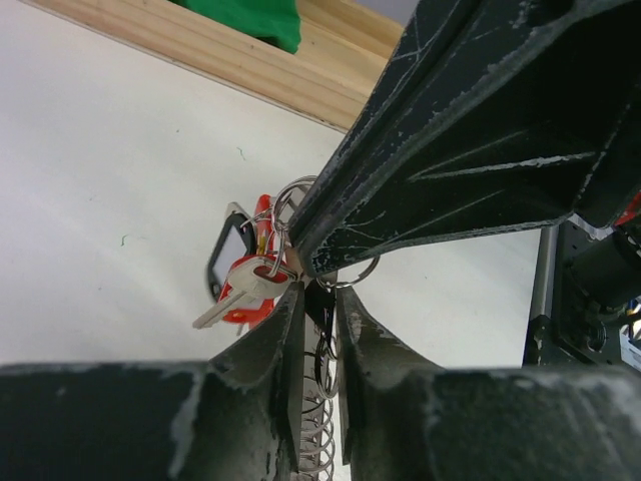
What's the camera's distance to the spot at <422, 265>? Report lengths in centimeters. 35.3
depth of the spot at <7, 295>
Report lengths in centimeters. 21.7
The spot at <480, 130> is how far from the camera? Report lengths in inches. 3.7
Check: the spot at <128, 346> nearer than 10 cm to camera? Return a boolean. False
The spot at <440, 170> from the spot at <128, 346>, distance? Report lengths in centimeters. 20.7
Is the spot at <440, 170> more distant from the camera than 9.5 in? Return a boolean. False
